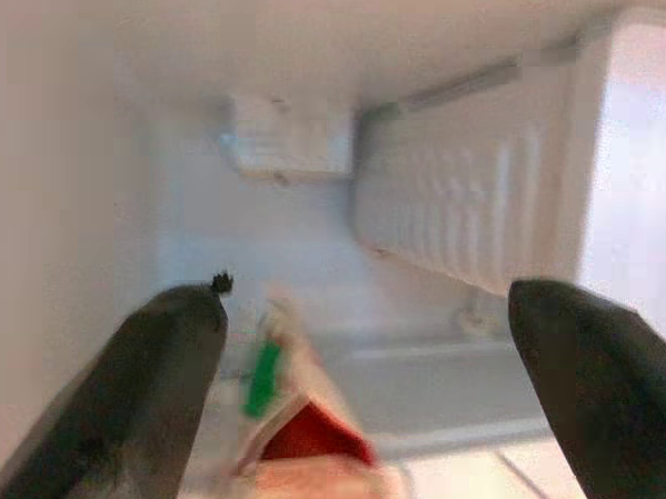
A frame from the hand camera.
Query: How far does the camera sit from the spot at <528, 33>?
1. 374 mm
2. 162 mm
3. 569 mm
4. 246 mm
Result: 2.
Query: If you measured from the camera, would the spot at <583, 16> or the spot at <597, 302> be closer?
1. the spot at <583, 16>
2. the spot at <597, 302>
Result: 2.
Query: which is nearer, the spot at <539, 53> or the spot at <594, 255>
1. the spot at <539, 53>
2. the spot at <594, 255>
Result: 2.
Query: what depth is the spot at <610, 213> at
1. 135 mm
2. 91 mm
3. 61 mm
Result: 1.
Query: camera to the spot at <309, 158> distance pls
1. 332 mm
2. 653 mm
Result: 1.
